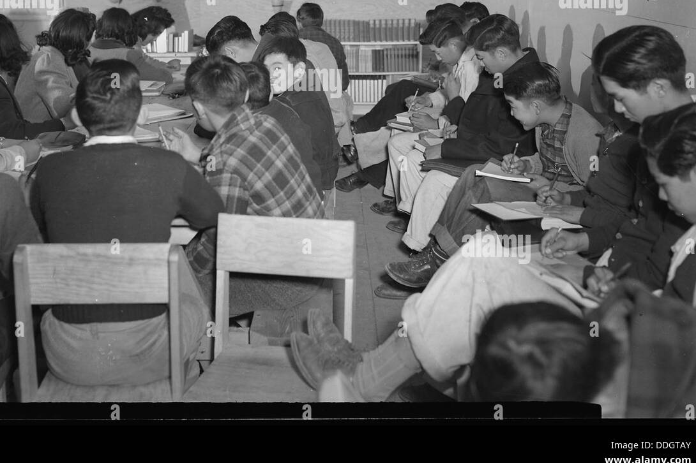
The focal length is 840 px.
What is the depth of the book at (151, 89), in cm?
506.2
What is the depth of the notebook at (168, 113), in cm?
404.7
